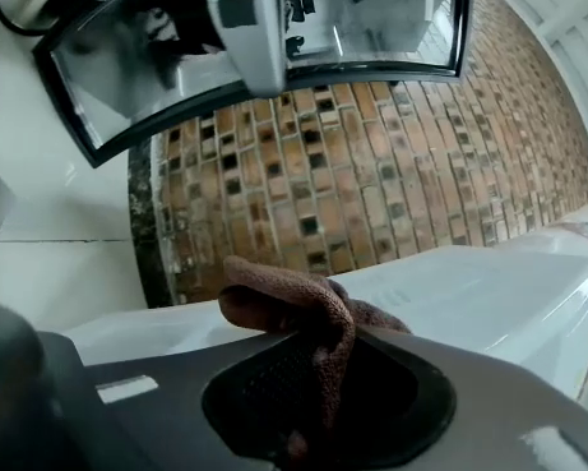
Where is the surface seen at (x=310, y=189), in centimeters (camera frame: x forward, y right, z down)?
(49.2, 4.1, -12.0)

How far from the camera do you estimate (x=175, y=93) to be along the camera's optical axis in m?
0.344

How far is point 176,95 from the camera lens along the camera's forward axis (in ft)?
1.134

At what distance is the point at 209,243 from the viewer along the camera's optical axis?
1.748 feet

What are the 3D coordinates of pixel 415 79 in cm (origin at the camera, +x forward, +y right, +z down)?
(30.6, 25.9, -35.9)

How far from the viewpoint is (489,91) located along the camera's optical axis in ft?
1.271

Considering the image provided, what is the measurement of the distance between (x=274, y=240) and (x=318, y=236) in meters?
0.113

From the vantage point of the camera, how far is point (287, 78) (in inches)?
13.02

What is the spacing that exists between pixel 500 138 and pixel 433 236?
484mm

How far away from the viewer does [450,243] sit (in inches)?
17.04

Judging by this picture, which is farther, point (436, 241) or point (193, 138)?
point (193, 138)

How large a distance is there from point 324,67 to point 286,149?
230 millimetres

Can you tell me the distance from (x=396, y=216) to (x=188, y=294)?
632mm

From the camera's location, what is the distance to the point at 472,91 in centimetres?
40.2

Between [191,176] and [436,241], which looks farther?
[191,176]

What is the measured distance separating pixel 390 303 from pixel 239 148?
1.751ft

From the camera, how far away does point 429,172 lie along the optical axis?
44.1 centimetres

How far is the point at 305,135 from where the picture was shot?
0.493 metres

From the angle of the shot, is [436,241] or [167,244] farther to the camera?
[167,244]

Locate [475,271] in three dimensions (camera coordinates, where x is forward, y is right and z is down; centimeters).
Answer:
(15.5, 19.9, 4.3)

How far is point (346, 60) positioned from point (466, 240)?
0.573m
